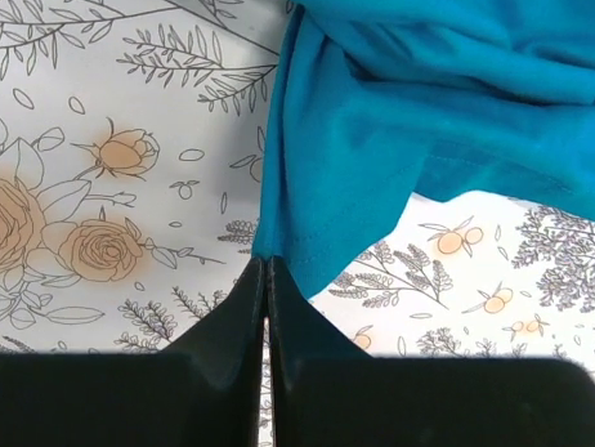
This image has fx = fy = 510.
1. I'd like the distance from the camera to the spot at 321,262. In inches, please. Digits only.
7.4
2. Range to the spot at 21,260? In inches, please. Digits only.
6.8
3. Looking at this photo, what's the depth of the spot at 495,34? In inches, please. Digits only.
6.5
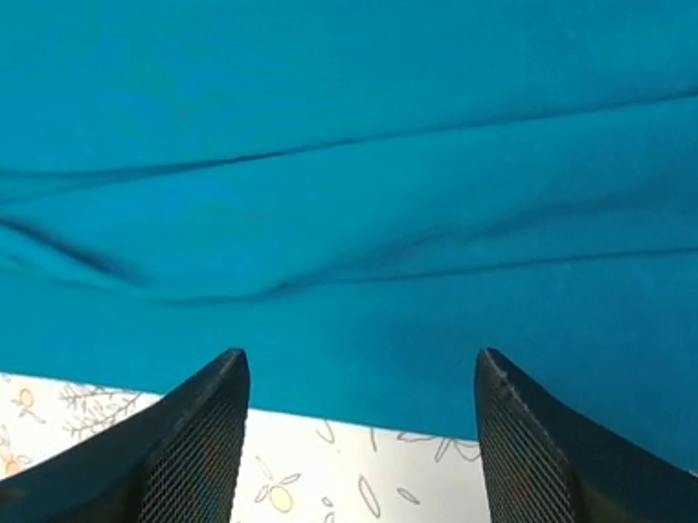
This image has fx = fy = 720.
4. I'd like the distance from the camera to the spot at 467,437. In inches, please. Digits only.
7.5
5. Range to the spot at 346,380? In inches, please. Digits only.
8.2
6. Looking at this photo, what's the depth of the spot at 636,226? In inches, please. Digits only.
6.2
